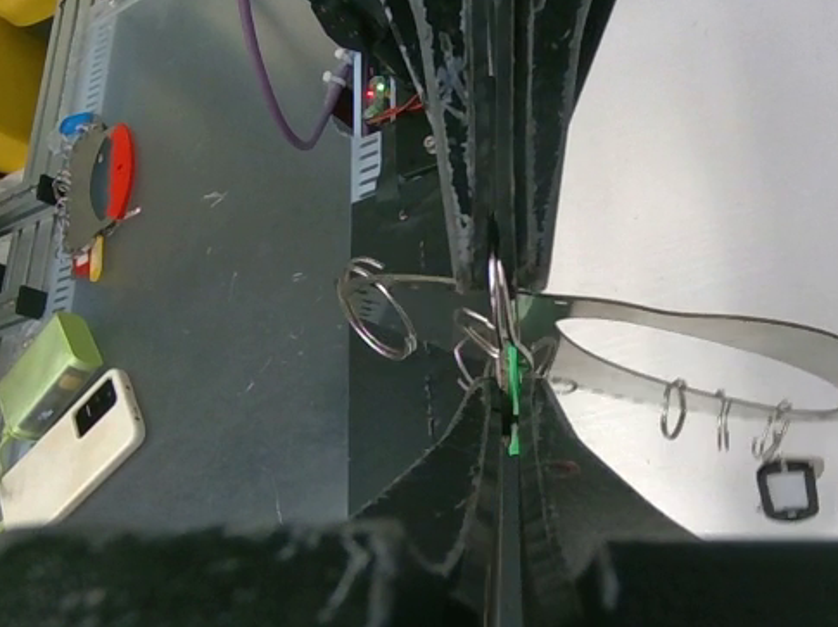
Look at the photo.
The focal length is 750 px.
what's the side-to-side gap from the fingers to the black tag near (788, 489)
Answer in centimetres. Right 13.7 cm.
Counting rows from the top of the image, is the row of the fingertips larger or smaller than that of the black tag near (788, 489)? Smaller.
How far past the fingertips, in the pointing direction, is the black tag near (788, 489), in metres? 0.085 m.
